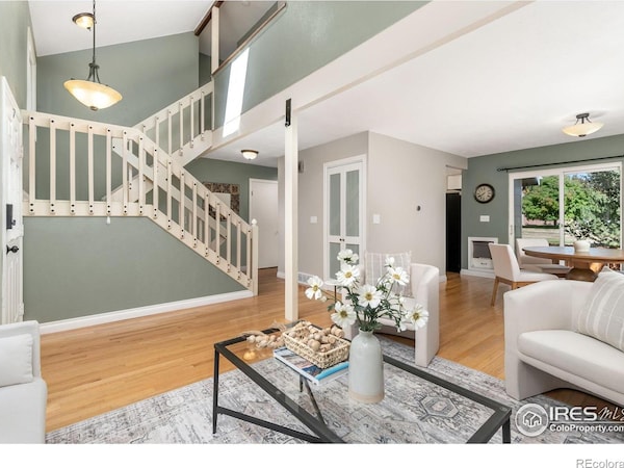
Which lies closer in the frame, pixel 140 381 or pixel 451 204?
pixel 140 381

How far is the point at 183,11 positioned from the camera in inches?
194

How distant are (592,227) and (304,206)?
4786 millimetres

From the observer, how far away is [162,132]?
5126mm

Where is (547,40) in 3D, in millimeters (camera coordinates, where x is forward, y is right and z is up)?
(2227, 1753, 1444)

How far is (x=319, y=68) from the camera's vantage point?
2.92m

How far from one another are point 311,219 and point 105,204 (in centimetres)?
296

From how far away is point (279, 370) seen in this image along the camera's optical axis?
1.60 metres

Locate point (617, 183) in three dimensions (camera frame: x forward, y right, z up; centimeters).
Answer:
(465, 474, 78)

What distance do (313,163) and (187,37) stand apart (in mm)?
3604

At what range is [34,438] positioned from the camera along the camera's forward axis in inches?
41.1

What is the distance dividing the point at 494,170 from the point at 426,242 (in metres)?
2.25

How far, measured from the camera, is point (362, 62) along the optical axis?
249cm

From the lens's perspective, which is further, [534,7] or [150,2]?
[150,2]

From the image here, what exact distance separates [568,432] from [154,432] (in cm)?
219

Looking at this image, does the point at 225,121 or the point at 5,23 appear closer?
the point at 5,23

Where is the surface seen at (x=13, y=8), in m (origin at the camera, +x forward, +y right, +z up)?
(2.30, -2.33, 1.76)

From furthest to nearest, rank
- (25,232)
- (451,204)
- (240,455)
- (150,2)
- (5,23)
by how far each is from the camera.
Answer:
1. (451,204)
2. (150,2)
3. (25,232)
4. (5,23)
5. (240,455)

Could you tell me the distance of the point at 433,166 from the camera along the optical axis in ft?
17.5

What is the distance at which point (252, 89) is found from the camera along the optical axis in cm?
398

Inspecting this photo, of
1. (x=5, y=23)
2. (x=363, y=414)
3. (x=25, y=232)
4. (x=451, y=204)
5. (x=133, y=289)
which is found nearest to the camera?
(x=363, y=414)

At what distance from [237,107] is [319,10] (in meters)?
1.84

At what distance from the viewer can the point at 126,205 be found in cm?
349
